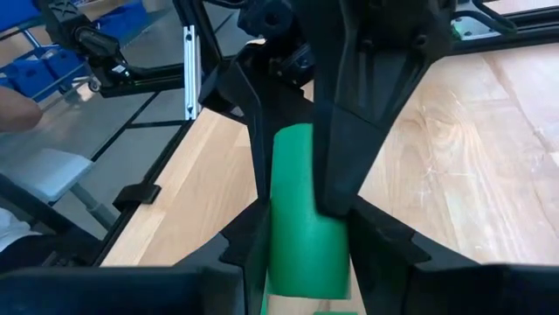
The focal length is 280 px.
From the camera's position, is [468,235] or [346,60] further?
[468,235]

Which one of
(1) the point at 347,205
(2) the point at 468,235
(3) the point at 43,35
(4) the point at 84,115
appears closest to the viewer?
(1) the point at 347,205

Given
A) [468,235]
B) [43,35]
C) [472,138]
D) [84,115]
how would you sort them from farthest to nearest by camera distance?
[43,35] > [84,115] > [472,138] > [468,235]

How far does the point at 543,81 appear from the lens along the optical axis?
32.8cm

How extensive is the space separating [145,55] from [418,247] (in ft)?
11.159

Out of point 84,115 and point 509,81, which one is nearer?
point 509,81

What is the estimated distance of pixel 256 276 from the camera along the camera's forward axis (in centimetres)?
7.4

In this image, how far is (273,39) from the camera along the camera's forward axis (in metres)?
0.143

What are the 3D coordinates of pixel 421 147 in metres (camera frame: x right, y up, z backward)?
(0.150, 0.012, -0.299)

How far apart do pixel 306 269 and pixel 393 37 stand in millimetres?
85

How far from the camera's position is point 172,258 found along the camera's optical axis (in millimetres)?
268

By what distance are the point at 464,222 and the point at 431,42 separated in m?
0.185

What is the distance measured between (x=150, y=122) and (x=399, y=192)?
233.1 centimetres

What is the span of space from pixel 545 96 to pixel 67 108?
11.558 feet

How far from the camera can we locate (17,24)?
93.01 inches

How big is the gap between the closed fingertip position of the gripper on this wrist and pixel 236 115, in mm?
117

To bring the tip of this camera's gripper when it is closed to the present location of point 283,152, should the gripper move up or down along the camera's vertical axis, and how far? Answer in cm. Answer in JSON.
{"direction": "up", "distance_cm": 2.1}

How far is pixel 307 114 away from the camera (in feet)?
0.511

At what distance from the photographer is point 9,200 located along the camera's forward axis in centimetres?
62.3

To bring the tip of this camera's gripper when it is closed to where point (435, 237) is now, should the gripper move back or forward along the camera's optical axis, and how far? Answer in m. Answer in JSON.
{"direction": "forward", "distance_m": 0.117}

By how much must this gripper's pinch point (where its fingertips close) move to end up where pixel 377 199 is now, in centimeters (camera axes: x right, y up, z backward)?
(8.1, -1.9, -15.5)

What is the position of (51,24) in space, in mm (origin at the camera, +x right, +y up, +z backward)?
(-416, 243, -509)

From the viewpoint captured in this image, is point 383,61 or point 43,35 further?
point 43,35

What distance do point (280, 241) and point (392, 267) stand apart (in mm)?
38

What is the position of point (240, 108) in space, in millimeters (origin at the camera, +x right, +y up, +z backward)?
(-21, 26, -148)

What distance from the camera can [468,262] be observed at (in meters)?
0.060

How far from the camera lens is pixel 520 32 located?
0.385 meters
